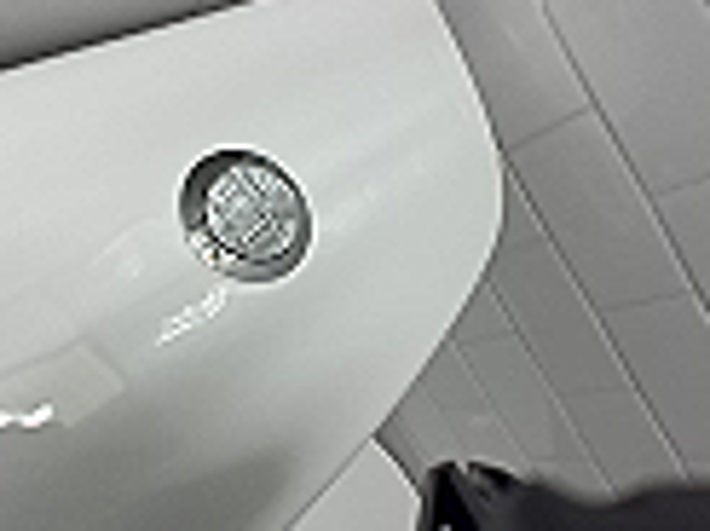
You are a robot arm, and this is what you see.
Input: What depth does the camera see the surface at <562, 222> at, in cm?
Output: Looks like 42.2 cm.
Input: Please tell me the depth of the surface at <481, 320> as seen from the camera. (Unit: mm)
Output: 515 mm.
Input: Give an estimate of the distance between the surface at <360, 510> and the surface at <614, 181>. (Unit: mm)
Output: Straight line: 482 mm.
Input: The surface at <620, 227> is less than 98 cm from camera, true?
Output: yep
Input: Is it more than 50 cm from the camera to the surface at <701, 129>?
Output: nope
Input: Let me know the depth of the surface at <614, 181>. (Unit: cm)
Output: Looks like 38.6 cm.
